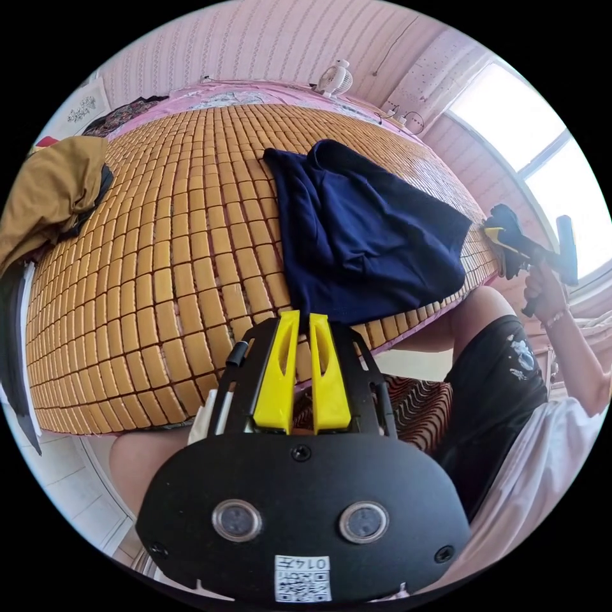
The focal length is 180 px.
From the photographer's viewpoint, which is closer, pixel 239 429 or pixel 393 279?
pixel 239 429

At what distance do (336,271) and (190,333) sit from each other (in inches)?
7.38

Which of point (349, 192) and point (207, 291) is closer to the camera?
point (207, 291)

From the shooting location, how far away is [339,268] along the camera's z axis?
0.740ft

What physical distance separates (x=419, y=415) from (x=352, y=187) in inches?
17.33

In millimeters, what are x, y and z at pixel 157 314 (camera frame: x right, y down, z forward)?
(-167, 4, 155)

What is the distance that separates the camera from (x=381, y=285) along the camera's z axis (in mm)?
237

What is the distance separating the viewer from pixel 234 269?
19.9 cm

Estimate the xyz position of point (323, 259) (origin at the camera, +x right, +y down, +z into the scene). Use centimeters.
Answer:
(1.8, -6.5, 21.8)

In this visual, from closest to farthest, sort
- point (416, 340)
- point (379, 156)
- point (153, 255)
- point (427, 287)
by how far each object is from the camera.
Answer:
point (153, 255) < point (427, 287) < point (379, 156) < point (416, 340)

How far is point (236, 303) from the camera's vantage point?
0.617 feet

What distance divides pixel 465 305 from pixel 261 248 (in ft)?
1.74

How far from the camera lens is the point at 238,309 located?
0.613 ft

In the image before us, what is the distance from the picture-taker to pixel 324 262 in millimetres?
219

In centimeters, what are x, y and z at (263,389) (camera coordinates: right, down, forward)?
(-1.9, 3.3, 7.1)

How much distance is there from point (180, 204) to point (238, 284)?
0.17 metres

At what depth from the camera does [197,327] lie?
0.17 m

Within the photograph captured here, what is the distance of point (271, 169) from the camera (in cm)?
26.2

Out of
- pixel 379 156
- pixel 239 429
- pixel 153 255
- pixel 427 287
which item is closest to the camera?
pixel 239 429

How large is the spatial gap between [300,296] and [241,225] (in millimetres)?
128

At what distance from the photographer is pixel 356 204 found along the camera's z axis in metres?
0.27

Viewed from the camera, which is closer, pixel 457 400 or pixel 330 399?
pixel 330 399

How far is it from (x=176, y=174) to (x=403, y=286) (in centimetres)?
42.8
